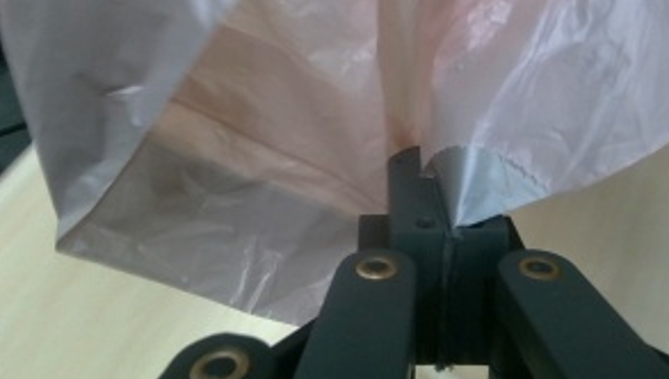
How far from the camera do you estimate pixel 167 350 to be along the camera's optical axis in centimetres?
35.0

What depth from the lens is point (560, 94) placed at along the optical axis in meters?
0.081

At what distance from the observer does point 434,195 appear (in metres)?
0.091

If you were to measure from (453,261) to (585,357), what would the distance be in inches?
1.13

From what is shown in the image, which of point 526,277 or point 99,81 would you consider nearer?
point 526,277

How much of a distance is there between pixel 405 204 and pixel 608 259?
0.306 m

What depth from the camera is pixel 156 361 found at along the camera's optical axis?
13.70 inches

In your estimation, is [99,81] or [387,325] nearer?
[387,325]

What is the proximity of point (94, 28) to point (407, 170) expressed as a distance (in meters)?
0.069

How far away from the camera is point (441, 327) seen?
83mm

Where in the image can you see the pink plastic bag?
[377, 44]

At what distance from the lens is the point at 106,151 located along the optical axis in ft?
0.370

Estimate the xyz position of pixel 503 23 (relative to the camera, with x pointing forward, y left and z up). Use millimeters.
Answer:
(84, -30, 29)

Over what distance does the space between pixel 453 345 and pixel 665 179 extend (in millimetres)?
354

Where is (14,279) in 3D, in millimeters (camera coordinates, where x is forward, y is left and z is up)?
(388, 233, -65)

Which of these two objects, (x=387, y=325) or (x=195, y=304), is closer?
(x=387, y=325)

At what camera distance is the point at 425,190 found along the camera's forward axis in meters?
0.093

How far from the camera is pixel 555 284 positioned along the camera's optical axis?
6.8cm
